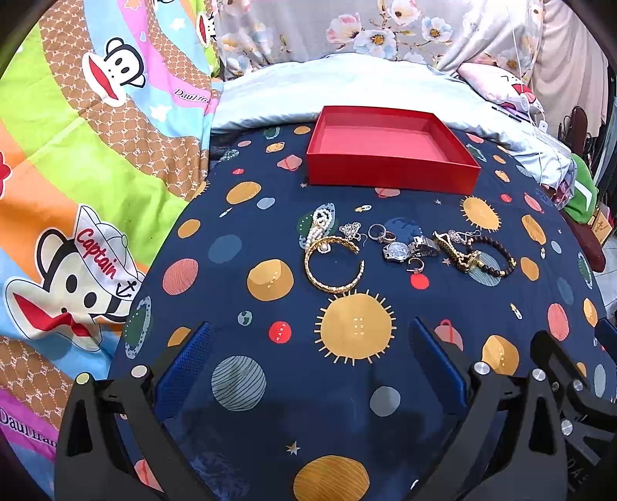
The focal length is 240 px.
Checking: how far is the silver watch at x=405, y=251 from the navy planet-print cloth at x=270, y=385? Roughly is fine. They're about 18 cm apart.
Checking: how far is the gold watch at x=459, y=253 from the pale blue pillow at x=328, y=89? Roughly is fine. They're about 60 cm apart.
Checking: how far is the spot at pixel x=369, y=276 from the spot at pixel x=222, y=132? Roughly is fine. They're about 47 cm apart.
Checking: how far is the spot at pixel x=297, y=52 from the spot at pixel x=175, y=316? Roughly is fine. They're about 128 cm apart.
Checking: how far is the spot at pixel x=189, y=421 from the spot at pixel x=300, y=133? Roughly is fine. They're about 50 cm apart.
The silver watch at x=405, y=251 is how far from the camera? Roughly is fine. Close to 23 cm.
